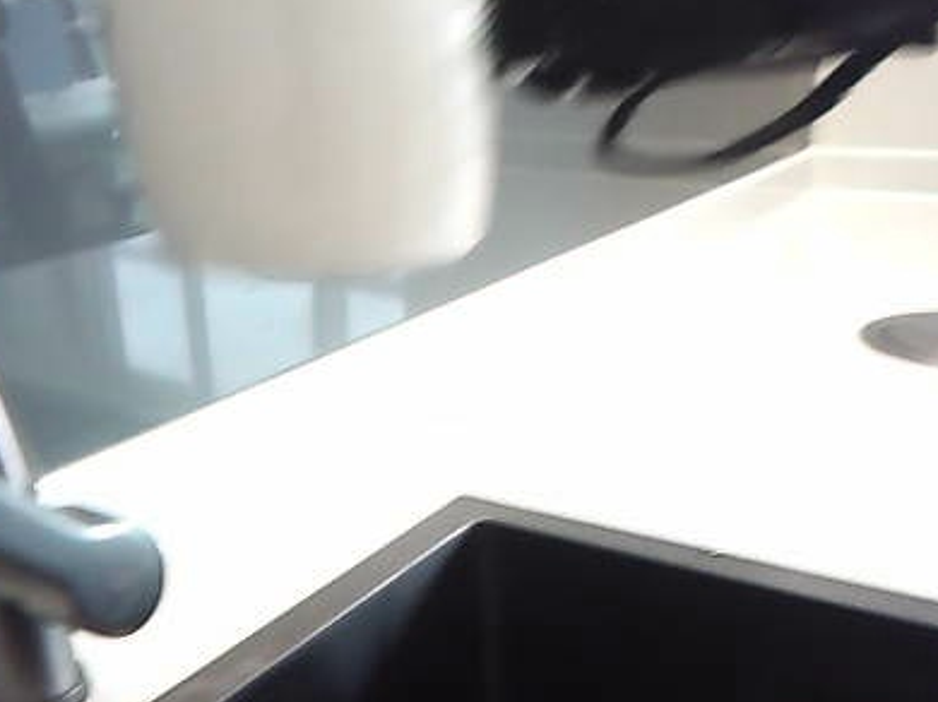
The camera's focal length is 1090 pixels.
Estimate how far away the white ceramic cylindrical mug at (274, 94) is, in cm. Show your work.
Real span ≈ 7.9 cm
Edge pixels: (123, 94), (491, 94)
Span in pixels = 491 - 123 = 368 px
Depth = focal length · real span / span in pixels = 1090 · 7.9 / 368 = 23.4 cm
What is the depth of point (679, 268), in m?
1.064
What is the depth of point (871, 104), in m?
1.292
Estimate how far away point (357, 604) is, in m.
0.492
